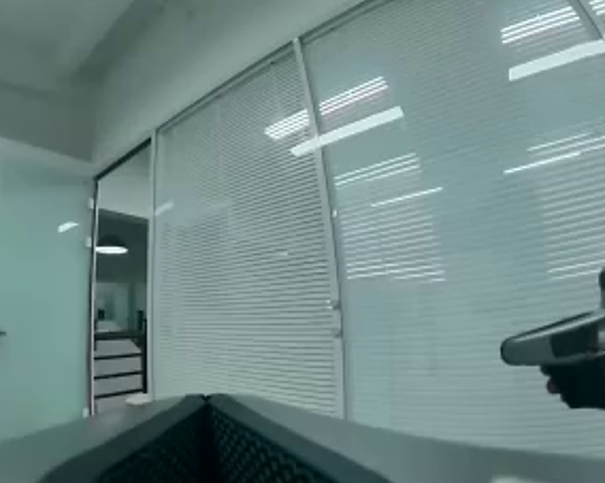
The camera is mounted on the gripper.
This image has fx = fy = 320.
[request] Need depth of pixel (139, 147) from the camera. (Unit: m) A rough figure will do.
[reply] 2.0
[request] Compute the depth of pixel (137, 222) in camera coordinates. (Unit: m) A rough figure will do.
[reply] 3.0
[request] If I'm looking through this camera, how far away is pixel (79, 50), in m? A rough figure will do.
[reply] 2.0
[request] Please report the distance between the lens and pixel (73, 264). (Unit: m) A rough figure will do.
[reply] 2.1
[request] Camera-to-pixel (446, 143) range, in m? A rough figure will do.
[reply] 1.1
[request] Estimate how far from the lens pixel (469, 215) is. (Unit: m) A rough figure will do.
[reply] 1.1
